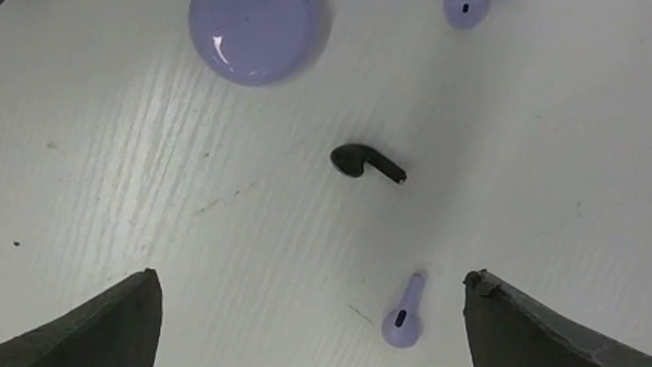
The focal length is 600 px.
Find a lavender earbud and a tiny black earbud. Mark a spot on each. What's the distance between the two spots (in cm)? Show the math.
Lavender earbud: at (466, 3), depth ~ 22.7 cm
Tiny black earbud: at (351, 156), depth ~ 24.4 cm
Difference across the image ~ 7.1 cm
Depth difference = 24.4 - 22.7 = 1.7 cm
Distance = sqrt(difference across the image**2 + depth difference**2) = sqrt(7.1**2 + 1.7**2) = 7.3 cm
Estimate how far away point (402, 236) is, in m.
0.256
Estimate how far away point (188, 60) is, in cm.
24.8
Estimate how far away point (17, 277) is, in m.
0.275
